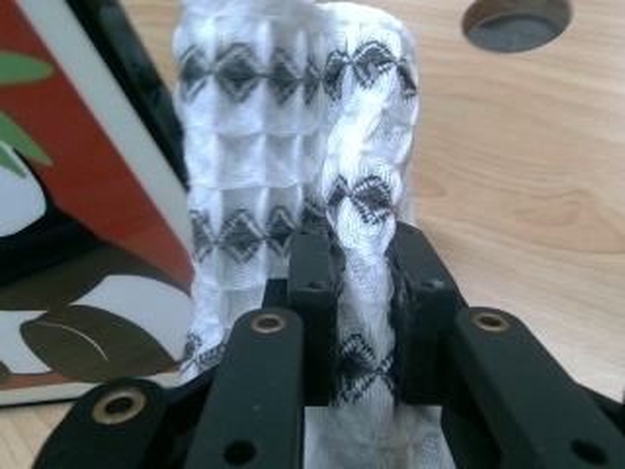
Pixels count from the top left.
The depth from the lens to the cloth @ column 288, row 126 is 8.5 centimetres.
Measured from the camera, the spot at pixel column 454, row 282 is 7.4 centimetres away.
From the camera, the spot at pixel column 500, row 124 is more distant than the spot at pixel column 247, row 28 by 10.3 centimetres.
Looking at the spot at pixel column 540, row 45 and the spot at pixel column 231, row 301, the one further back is the spot at pixel column 540, row 45.
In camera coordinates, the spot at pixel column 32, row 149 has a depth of 9.7 centimetres.
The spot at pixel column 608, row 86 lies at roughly 17.2 centimetres from the camera.
